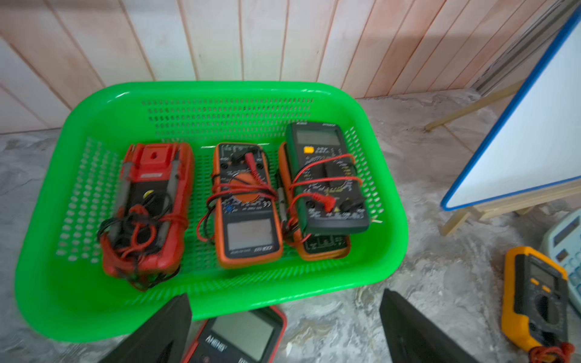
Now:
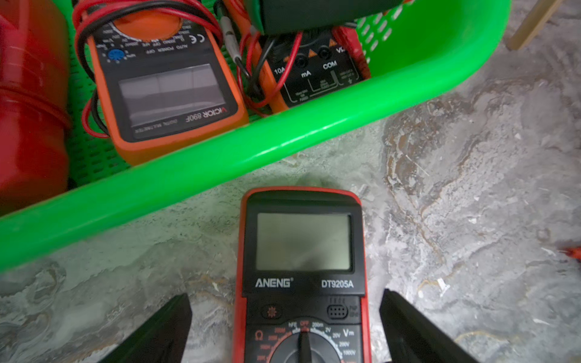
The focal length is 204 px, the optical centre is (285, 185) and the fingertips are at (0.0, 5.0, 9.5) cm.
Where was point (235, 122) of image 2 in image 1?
[276, 256]
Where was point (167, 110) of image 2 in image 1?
[246, 243]
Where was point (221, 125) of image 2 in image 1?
[270, 256]
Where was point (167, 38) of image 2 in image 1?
[253, 202]
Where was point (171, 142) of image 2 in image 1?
[245, 262]
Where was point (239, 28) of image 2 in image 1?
[287, 198]
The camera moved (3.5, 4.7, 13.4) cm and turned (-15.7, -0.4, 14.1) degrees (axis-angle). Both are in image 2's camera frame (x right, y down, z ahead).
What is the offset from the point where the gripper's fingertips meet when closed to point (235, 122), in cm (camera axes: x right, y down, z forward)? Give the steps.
Same point in image 1: (276, 256)
Lens distortion: small, but non-square pixels can throw off triangulation
Depth by eye ≈ 12.0 cm
Right of the camera ≈ -3.0 cm
Down from the camera ≈ -3.5 cm
Offset = (right, down, depth) − fingertips = (-3.0, -3.5, 12.0) − (0.0, 5.0, 9.5) = (-3.0, -8.5, 2.5) cm
Would the fingertips close on that exact spot? no
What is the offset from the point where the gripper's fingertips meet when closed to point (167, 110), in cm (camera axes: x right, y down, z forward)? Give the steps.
Same point in image 1: (246, 243)
Lens distortion: small
With the camera's turn undone = (246, 243) rotated by (15.7, 0.4, -14.1) degrees = (257, 193)
Disparity in x = 257 − 167 = 90 px
Pixels from centre = 257 − 285 = -28 px
Depth = (focal length × move right − pixels from centre × move ahead) / disparity = (204 × 3.5 − (-28) × 13.4) / 90 = (714 − (-375.2)) / 90 = 1089.2 / 90 = 12.1 cm
Right of the camera ≈ -7.0 cm
Down from the camera ≈ -4.2 cm
Offset = (right, down, depth) − fingertips = (-7.0, -4.2, 12.1) − (0.0, 5.0, 9.5) = (-7.0, -9.2, 2.6) cm
Would the fingertips close on that exact spot? no
